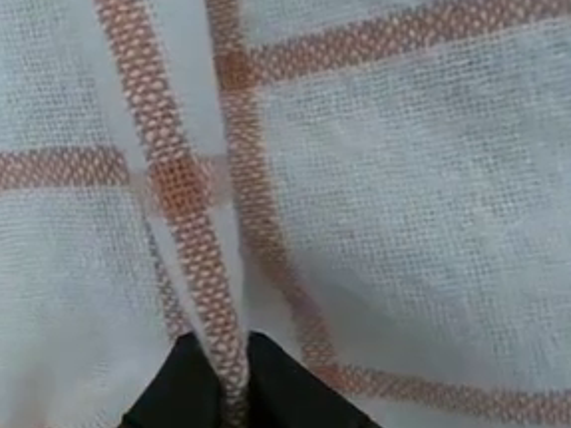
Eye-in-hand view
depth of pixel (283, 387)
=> About 3 inches.
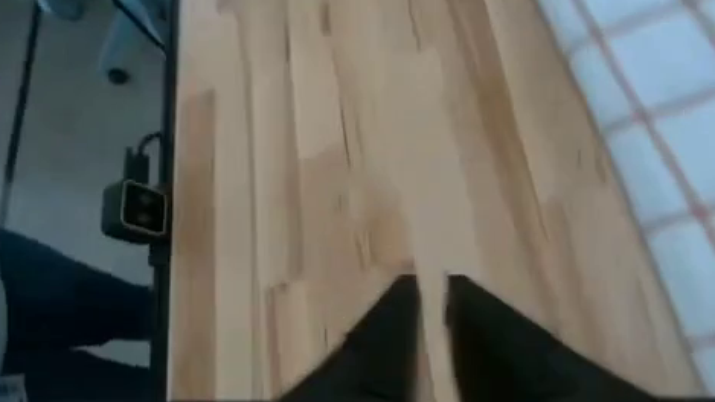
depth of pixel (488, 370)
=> About 3 inches.
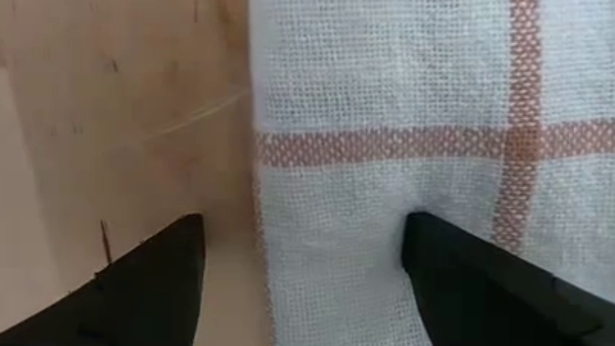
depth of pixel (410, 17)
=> About 4 inches.
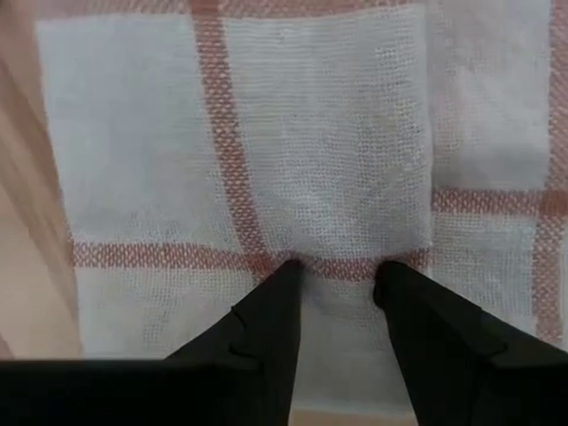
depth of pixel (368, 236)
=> About 4 inches.
